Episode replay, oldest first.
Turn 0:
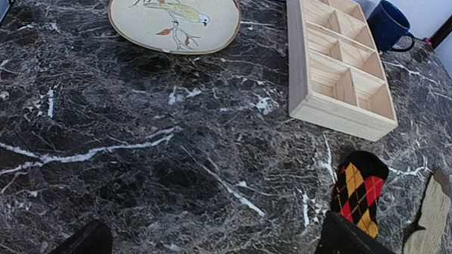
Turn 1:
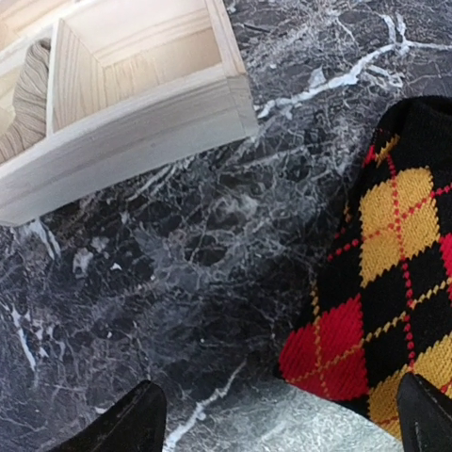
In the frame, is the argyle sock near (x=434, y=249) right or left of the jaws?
Right.
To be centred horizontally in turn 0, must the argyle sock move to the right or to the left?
Left.
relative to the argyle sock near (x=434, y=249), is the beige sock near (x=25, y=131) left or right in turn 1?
Left.
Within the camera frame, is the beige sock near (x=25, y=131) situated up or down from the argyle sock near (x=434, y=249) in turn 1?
Up.
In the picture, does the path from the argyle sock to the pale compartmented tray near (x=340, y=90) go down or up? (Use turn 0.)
Up.
